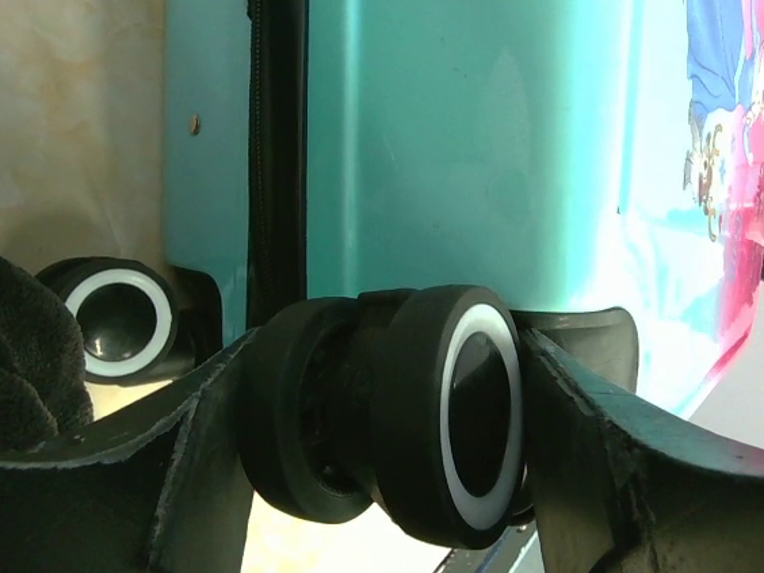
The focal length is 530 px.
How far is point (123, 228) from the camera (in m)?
0.265
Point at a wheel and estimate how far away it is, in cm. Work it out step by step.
Pixel: (447, 373)
Opposite edges: (443, 287), (449, 546)
Size in pixels = √((449 - 443)² + (546 - 287)²) = 259 px
True size ≈ 5.0 cm
Depth = focal length · true size / size in pixels = 530 · 5.0 / 259 = 10.2 cm
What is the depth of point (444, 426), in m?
0.100
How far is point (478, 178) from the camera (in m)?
0.145
